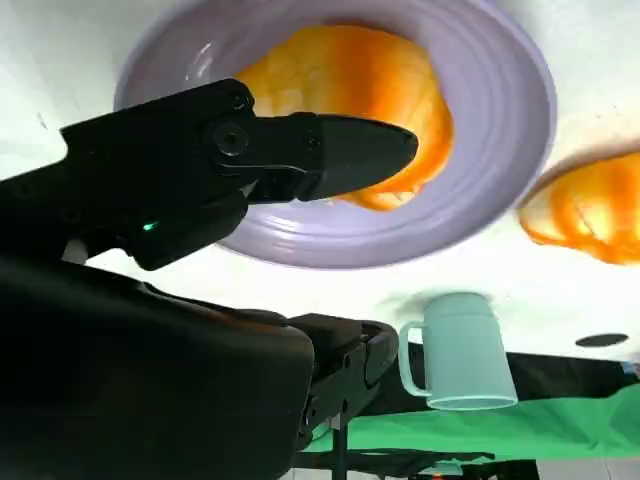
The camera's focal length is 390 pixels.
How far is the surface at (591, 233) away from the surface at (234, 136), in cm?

21.3 centimeters

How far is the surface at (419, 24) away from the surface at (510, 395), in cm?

30.5 centimeters

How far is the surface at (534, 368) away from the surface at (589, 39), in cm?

73.9 centimeters

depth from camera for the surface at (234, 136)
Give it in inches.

3.1 inches

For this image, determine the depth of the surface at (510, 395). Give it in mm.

330 millimeters

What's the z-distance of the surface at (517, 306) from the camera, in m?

0.397 meters

